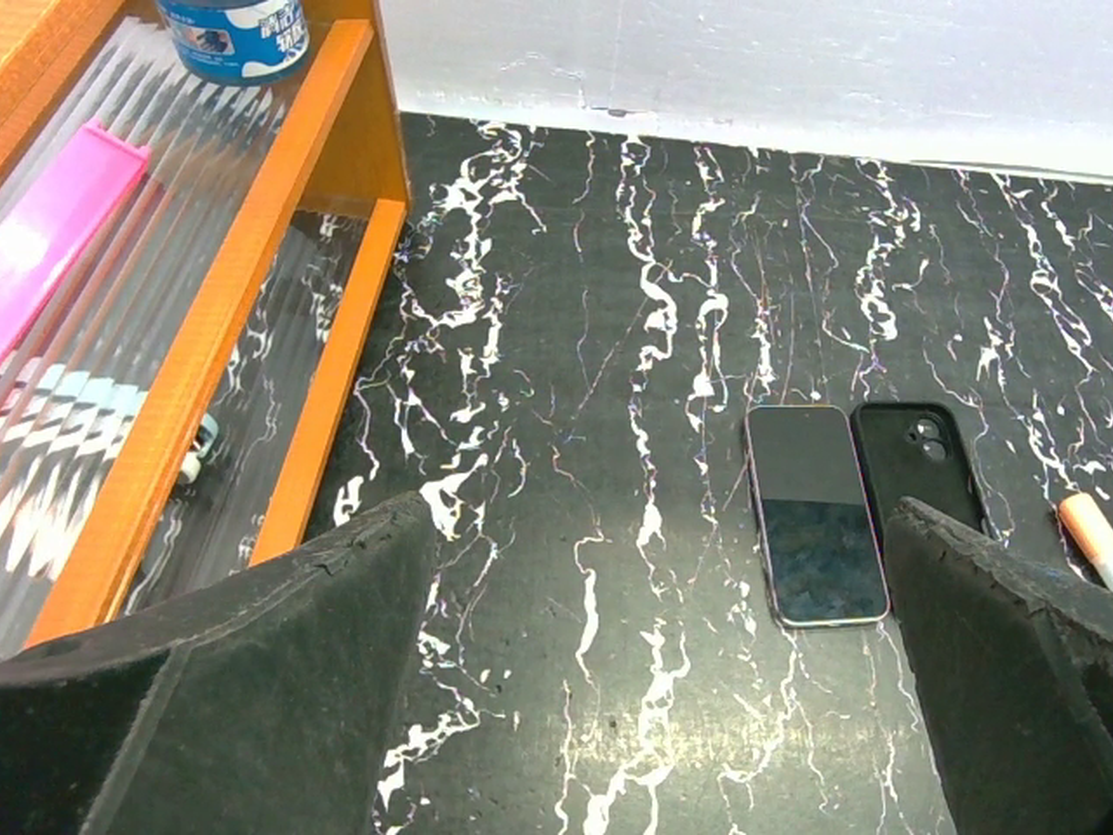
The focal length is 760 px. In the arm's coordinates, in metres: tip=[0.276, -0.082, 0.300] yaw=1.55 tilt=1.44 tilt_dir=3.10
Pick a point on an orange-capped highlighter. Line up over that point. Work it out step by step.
Orange-capped highlighter: pixel (1080, 514)
Going straight down, the gripper lands at: (575, 749)
Offset right in the picture ≈ 0.315 m
Offset up in the picture ≈ 0.146 m
Picture right, in the arm's axes = (cos(yaw), sin(yaw)) = (cos(1.55), sin(1.55)) = (0.021, 1.000)
Picture up, in the arm's axes = (-sin(yaw), cos(yaw)) = (-1.000, 0.021)
Move = offset right * picture right + offset up * picture up = 0.315 * (0.021, 1.000) + 0.146 * (-1.000, 0.021) = (-0.139, 0.318) m
Target = tip + move = (0.276, -0.082) + (-0.139, 0.318) = (0.137, 0.236) m
Length of the move = sqrt((-0.139)^2 + 0.318^2) = 0.347 m
Lined up before moving (within 0.02 m)? 0.347 >= 0.02, so no
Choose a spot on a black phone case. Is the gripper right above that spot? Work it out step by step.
Black phone case: pixel (906, 470)
Going straight down, the gripper lands at: (575, 749)
Offset right in the picture ≈ 0.206 m
Offset up in the picture ≈ 0.176 m
Picture right, in the arm's axes = (cos(yaw), sin(yaw)) = (cos(1.55), sin(1.55)) = (0.021, 1.000)
Picture up, in the arm's axes = (-sin(yaw), cos(yaw)) = (-1.000, 0.021)
Move = offset right * picture right + offset up * picture up = 0.206 * (0.021, 1.000) + 0.176 * (-1.000, 0.021) = (-0.172, 0.210) m
Target = tip + move = (0.276, -0.082) + (-0.172, 0.210) = (0.104, 0.128) m
Length of the move = sqrt((-0.172)^2 + 0.210^2) = 0.271 m
Lined up (within 0.02 m)? 0.271 >= 0.02, so no
